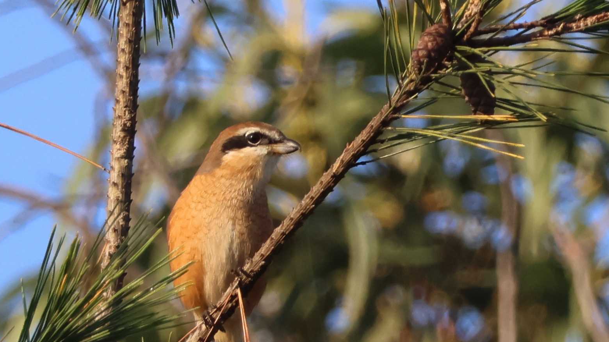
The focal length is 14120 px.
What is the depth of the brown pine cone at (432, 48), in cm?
549.0
